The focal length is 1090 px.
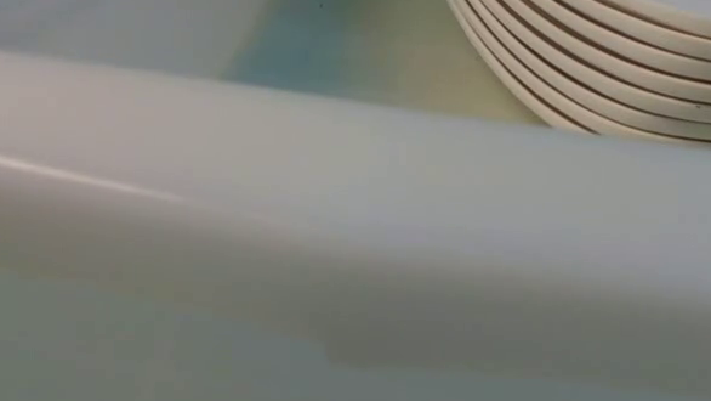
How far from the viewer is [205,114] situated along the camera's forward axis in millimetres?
125

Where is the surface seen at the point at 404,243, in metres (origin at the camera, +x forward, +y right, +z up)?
(0.109, 0.005, -0.004)

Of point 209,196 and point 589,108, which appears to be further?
point 589,108

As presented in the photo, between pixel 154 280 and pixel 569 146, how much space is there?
4.6cm

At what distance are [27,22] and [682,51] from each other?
17.4 cm

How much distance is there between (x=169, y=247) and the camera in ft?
0.379

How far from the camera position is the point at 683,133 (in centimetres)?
32.4

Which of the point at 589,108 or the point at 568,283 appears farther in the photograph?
the point at 589,108

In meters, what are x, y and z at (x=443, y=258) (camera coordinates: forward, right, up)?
(0.108, 0.009, -0.006)

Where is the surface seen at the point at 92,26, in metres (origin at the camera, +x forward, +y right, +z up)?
(0.296, -0.066, 0.045)

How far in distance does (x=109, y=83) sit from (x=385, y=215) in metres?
0.038

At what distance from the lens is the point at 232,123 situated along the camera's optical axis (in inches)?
4.86

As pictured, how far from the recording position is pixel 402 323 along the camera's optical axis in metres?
0.112

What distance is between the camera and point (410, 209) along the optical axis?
0.112 m

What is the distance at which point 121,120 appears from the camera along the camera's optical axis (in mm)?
124

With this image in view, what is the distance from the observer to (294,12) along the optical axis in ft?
1.533

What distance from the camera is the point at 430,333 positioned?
112 millimetres

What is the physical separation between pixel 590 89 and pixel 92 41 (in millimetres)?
143

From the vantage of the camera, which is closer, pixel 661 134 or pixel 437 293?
pixel 437 293

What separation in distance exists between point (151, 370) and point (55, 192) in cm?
5.4

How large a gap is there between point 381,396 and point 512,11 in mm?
220
